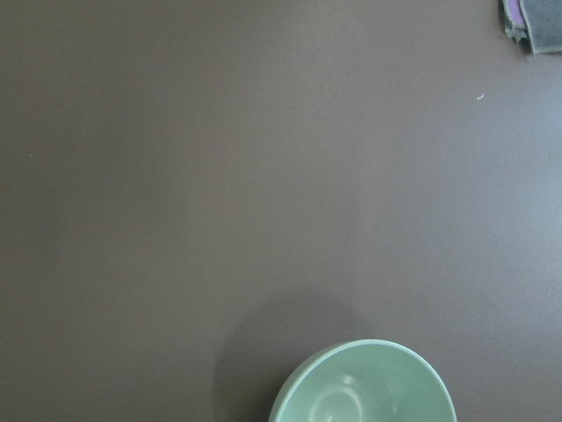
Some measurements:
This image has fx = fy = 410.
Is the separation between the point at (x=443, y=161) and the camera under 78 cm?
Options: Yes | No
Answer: Yes
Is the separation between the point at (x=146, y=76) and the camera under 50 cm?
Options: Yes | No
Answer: Yes
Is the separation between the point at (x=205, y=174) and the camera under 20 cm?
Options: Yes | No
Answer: No
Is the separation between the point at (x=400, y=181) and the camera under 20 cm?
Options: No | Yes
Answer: No
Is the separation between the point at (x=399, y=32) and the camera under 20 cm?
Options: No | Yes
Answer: No
